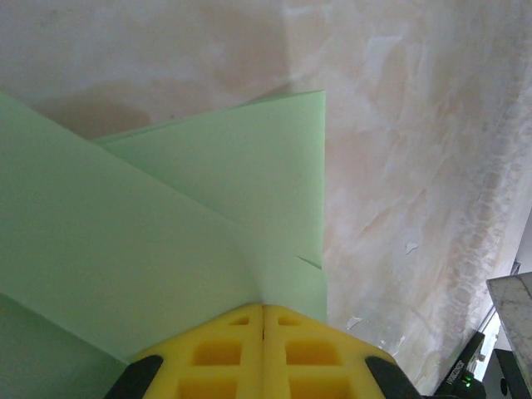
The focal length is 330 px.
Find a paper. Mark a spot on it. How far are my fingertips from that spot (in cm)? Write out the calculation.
Where the fingertips would meet: at (263, 321), depth ≈ 9.4 cm
Paper: at (122, 261), depth ≈ 6.0 cm
Forward = object depth − fingertip depth = 6.0 − 9.4 = -3.4 cm
Right of the fingertips ≈ -2.6 cm
Down from the fingertips ≈ -2.3 cm
Straight-line distance = √(forward² + right² + down²) = √((-3.4)² + (-2.6)² + (-2.3)²) = 4.9 cm
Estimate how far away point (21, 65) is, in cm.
4.4
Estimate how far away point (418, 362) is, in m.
0.249
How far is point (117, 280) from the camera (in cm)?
6.1
